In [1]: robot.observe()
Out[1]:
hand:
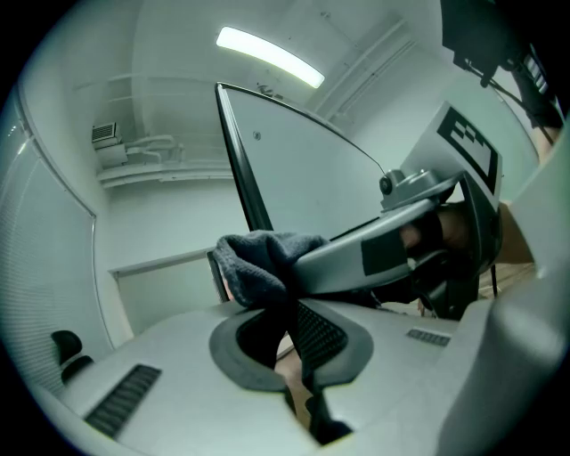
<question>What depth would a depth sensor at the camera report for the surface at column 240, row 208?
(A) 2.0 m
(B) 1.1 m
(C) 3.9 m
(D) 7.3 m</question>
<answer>A</answer>
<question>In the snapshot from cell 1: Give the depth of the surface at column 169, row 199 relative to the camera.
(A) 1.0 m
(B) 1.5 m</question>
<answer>B</answer>
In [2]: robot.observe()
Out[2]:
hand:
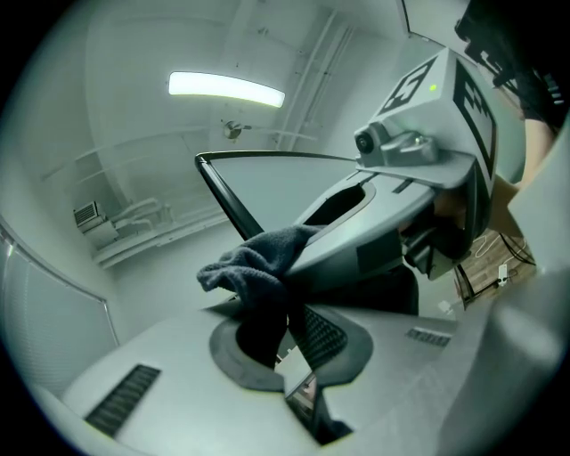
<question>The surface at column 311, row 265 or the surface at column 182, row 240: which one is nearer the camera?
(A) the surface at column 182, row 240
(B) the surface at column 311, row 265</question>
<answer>B</answer>
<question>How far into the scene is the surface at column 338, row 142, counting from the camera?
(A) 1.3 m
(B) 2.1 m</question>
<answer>B</answer>
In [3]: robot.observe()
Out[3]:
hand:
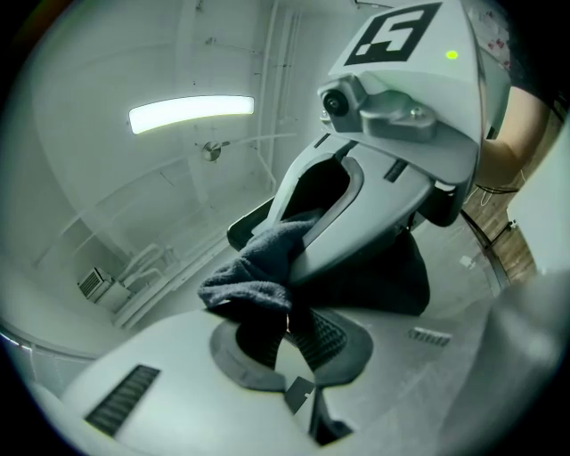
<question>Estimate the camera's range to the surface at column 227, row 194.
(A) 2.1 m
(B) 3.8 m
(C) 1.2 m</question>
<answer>A</answer>
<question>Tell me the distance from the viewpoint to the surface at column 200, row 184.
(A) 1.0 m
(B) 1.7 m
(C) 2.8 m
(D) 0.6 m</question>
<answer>B</answer>
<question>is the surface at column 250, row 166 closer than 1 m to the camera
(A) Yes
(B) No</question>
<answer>B</answer>
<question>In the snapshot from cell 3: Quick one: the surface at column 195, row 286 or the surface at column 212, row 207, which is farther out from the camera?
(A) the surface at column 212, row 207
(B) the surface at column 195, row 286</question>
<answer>A</answer>
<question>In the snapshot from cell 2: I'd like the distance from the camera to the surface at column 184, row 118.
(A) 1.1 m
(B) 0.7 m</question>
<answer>A</answer>
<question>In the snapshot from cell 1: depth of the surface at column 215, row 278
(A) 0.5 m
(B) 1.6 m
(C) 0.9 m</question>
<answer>B</answer>
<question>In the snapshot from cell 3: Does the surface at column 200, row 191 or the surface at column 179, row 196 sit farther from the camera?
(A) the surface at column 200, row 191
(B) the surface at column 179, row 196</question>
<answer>A</answer>
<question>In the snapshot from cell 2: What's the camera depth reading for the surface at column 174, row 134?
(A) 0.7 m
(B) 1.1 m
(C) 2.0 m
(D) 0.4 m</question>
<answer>B</answer>
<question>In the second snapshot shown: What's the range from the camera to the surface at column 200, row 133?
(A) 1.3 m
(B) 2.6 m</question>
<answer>A</answer>
